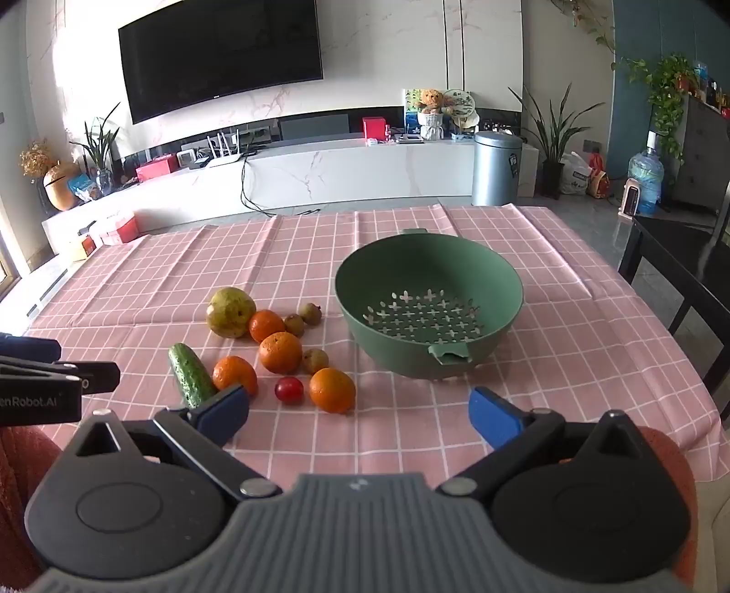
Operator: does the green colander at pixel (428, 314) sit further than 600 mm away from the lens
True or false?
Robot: False
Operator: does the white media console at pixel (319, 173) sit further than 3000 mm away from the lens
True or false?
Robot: False
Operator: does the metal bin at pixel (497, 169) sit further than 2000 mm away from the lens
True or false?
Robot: False
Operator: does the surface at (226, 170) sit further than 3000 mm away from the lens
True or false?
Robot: False
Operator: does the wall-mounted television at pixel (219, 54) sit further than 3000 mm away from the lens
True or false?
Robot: False
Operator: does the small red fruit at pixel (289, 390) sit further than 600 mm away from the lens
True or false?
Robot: False
